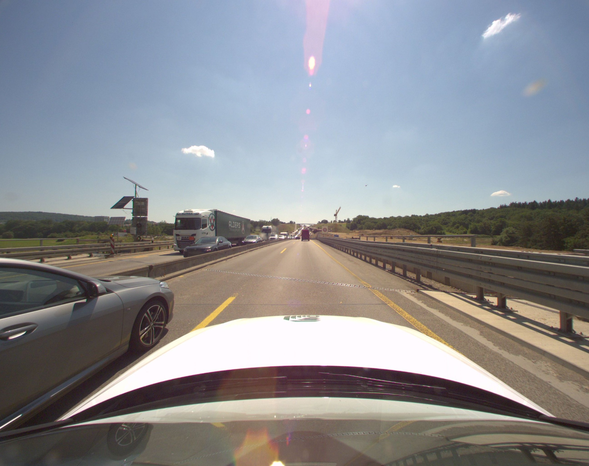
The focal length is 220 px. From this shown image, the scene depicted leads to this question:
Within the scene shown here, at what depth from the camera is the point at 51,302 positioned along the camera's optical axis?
1.90 meters

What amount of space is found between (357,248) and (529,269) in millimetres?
11269

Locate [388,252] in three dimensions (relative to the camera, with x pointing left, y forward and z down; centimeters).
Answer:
(-370, 906, 85)

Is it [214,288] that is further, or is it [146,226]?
[146,226]

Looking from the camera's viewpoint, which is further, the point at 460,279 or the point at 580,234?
the point at 580,234

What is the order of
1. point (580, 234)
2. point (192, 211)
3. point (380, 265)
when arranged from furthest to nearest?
1. point (580, 234)
2. point (192, 211)
3. point (380, 265)

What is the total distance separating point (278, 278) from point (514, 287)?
18.7 ft

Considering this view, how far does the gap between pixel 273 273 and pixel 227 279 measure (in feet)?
6.14

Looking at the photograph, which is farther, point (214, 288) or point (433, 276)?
point (433, 276)

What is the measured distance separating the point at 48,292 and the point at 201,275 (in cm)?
609

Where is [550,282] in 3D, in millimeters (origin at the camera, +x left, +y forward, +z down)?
(-3558, 3113, 704)

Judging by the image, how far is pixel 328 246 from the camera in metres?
26.2

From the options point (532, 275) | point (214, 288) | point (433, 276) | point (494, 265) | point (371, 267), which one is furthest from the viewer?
point (371, 267)

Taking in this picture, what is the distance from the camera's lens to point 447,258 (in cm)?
532

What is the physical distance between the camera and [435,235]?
7407 millimetres

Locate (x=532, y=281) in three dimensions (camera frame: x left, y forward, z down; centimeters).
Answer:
(-354, 334, 74)

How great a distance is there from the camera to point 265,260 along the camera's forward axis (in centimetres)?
1277

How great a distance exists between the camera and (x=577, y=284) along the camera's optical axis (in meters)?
2.80

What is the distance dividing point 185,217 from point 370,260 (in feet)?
49.7

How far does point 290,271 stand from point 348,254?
8821 mm

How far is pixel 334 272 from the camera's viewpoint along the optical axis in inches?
348

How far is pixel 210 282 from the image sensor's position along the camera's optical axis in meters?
7.00

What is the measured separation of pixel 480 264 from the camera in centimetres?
434
